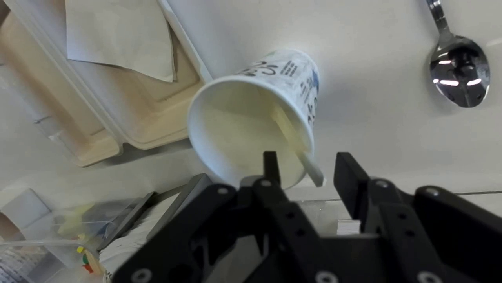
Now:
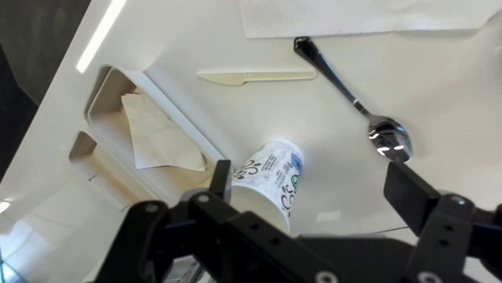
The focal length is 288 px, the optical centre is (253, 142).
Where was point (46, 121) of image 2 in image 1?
out of view
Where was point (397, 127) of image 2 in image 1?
[479, 54]
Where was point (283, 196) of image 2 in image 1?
[309, 118]
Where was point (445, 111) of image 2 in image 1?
out of view
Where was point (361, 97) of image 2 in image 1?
[444, 1]
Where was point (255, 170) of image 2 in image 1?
[271, 71]
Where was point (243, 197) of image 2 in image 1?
[237, 115]
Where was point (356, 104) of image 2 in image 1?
[434, 9]
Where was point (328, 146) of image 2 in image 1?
[361, 72]
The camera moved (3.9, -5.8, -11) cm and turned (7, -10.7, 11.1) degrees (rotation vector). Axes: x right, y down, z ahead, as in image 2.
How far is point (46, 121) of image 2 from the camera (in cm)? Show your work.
Match in image 1: out of view, so can't triangulate
Depth by eye ≈ 56.5 cm
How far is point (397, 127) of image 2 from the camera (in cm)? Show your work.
Match in image 1: (479, 54)
Lens distortion: small
With the camera's turn undone = (479, 54) rotated by (-7, 10.7, -11.1) degrees = (546, 26)
Parallax in x = 546 - 397 = 149 px
Pixels from centre = 546 - 253 = 293 px
Depth = (focal length * move right - pixels from centre * move ahead) / parallax = (288 * 3.9 - 293 * (-11)) / 149 = (1123.2 - (-3223)) / 149 = 4346.2 / 149 = 29.2 cm
